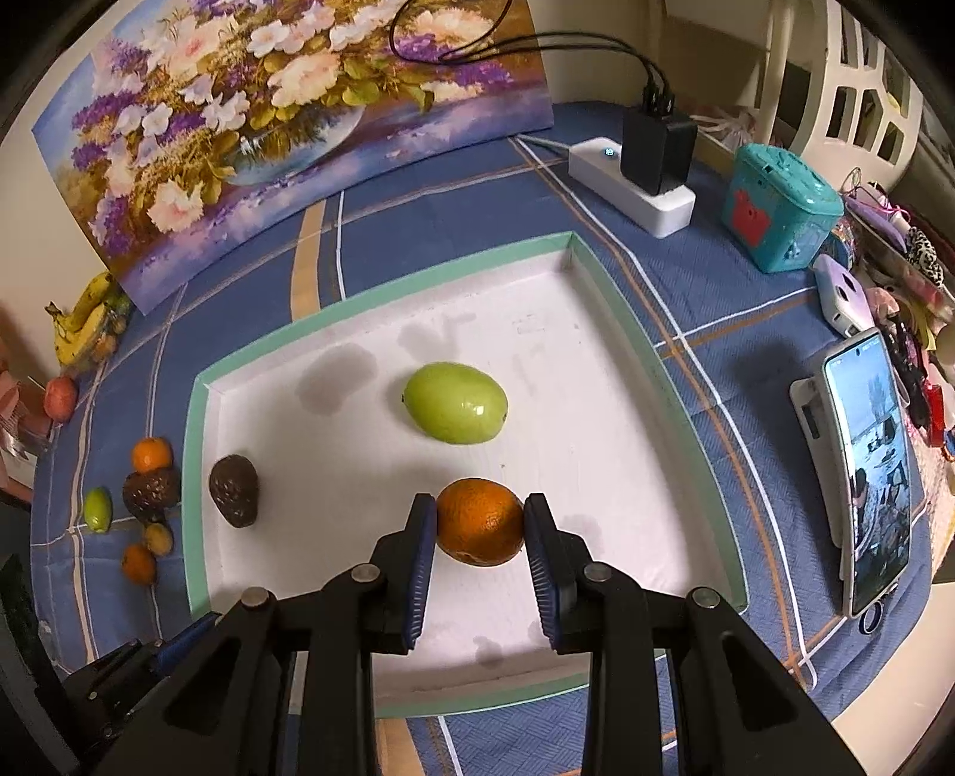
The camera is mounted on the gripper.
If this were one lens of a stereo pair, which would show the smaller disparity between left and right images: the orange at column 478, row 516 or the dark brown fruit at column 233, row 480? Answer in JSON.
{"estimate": "the dark brown fruit"}
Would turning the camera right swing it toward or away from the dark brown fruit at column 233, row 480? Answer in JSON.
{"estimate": "away from"}
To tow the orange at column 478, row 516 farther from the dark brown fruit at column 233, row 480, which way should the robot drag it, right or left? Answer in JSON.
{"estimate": "right"}
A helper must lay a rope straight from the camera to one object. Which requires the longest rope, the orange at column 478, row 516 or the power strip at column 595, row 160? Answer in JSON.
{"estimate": "the power strip"}
